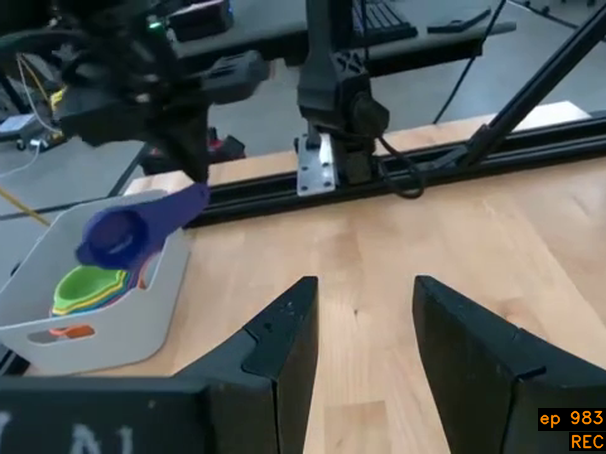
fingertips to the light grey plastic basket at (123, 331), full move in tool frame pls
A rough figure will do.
left by 19 centimetres, down by 15 centimetres and forward by 21 centimetres
